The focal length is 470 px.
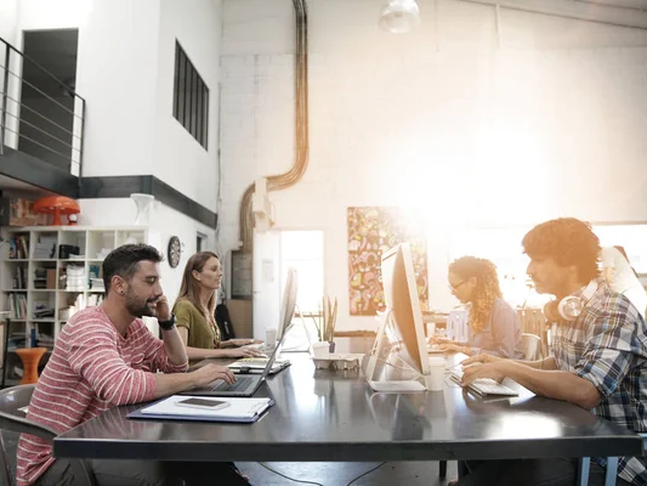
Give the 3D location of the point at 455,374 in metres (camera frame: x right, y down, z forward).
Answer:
(0.47, 0.47, 1.68)

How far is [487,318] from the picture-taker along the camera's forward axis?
8.58ft

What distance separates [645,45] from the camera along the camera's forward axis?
7.39 meters

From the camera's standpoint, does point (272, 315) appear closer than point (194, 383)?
No

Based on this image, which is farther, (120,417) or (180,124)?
(180,124)

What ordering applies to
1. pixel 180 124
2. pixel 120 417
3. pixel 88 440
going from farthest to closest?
pixel 180 124 > pixel 120 417 > pixel 88 440

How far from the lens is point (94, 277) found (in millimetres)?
5035

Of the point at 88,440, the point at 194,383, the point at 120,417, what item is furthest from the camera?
the point at 194,383

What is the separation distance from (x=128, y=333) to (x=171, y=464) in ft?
1.95

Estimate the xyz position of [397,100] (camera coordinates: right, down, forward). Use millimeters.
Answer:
(1144, -2207, 7329)

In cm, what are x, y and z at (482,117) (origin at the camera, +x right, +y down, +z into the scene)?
(241, -191, 722)

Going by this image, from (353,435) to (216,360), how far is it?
1.30 m

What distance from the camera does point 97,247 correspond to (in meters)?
5.22

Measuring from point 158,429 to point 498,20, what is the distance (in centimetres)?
807

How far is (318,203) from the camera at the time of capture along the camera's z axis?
7.19 metres

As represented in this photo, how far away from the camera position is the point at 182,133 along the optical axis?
19.9 ft

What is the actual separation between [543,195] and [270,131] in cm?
423

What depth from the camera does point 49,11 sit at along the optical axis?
574 cm

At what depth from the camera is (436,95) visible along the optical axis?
731 cm

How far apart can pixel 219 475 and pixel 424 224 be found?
6.17 metres

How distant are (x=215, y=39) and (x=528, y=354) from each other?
683cm

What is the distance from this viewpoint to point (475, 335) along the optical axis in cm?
263

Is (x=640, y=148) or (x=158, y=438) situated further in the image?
(x=640, y=148)
